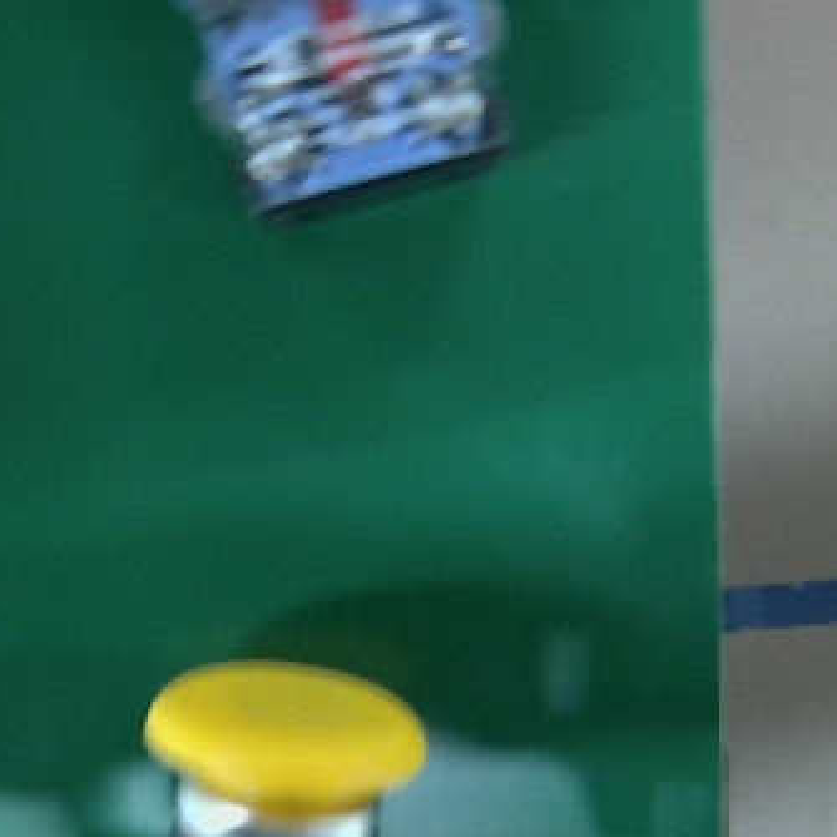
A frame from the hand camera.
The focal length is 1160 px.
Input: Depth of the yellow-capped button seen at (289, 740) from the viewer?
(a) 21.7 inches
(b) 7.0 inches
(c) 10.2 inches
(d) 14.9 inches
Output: b
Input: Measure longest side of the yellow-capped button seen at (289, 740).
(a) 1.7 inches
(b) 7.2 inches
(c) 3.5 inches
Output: a
